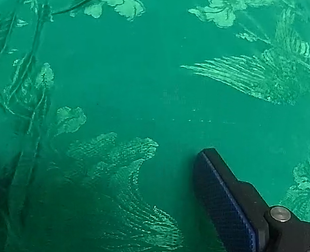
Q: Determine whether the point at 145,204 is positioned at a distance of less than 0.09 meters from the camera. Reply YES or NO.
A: NO
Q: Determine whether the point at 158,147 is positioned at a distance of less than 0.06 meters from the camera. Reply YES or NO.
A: NO
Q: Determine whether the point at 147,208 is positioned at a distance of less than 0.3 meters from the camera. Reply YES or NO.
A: YES
